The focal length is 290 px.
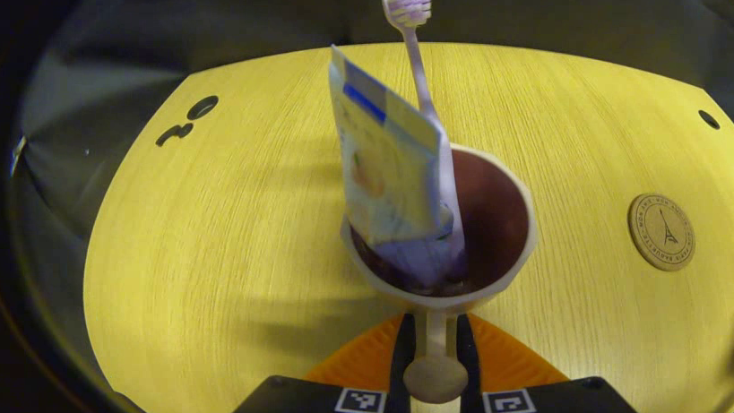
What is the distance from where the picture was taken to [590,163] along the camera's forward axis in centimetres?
19.3

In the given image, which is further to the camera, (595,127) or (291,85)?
(291,85)

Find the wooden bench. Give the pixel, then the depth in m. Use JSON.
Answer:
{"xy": [225, 247], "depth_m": 0.206}

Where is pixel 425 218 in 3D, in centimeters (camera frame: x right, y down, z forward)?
(1.4, 0.3, 6.6)

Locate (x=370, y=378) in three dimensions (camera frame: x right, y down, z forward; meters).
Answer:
(-0.003, 0.067, 0.083)

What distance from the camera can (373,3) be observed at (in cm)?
26.9

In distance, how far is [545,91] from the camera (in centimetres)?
25.1

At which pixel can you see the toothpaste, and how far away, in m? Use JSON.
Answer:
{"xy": [386, 159], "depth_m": 0.063}

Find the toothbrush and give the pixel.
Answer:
(418, 67)

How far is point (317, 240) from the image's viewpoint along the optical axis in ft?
0.649

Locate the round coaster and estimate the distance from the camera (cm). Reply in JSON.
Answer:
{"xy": [662, 232], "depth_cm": 14.3}

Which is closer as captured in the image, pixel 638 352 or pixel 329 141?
pixel 638 352

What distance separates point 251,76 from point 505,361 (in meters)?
0.438

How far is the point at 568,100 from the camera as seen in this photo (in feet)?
0.784

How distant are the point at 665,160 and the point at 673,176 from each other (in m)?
0.025

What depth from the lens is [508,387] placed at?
67mm

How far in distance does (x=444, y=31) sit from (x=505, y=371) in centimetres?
40.0

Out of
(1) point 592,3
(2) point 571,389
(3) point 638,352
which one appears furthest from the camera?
(1) point 592,3

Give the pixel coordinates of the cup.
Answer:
(495, 221)

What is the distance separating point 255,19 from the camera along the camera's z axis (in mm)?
293

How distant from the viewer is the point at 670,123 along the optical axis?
0.660 feet

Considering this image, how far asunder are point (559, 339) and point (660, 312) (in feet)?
0.317
